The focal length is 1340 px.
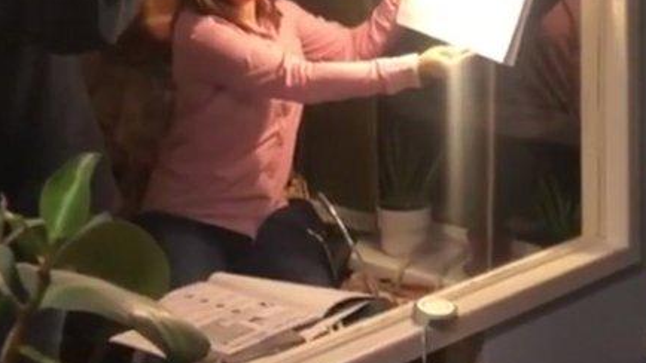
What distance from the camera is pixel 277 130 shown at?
2.39 m

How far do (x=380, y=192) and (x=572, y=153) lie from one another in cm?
41

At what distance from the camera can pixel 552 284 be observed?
8.10 feet

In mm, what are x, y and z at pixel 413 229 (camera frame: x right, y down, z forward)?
(171, 92, 2557)

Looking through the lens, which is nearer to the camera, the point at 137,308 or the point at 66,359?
the point at 137,308

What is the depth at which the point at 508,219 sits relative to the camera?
261 cm

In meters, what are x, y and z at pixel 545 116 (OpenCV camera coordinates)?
(0.44, -0.13, 2.63)

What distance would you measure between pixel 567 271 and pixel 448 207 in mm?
262

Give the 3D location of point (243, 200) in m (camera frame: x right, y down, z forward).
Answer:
(-0.14, 0.03, 2.37)

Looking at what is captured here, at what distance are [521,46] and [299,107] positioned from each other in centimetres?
45

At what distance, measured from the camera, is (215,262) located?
2.33m

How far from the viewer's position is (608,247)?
2.61 meters

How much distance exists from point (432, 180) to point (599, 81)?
1.25ft

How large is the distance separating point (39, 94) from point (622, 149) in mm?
1134

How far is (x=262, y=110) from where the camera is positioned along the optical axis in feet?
7.76

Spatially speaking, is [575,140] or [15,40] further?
[575,140]

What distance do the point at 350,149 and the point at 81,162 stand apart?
1186 mm

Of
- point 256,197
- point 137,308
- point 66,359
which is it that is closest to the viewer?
point 137,308

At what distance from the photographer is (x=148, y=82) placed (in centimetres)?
225

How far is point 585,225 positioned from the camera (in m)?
2.66

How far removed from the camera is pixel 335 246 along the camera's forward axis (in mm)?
2477

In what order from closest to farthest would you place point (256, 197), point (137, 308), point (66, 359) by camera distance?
point (137, 308), point (66, 359), point (256, 197)
